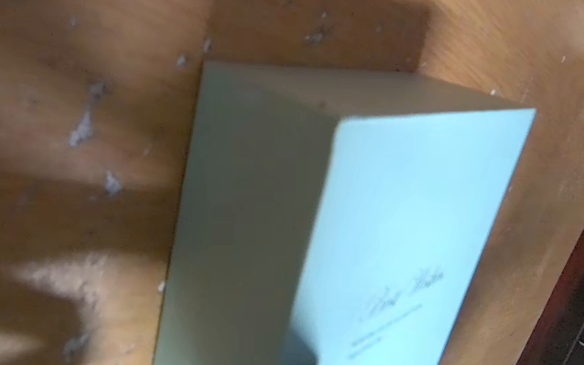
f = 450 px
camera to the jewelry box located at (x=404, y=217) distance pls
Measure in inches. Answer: The depth is 4 inches.
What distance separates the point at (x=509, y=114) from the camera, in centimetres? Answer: I'd say 12 centimetres.
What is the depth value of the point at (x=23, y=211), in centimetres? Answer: 7 centimetres from the camera.
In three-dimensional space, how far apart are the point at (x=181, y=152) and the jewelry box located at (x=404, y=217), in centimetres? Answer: 5 centimetres or so.
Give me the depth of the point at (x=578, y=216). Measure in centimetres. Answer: About 54 centimetres.
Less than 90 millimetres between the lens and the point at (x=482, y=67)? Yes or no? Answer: no
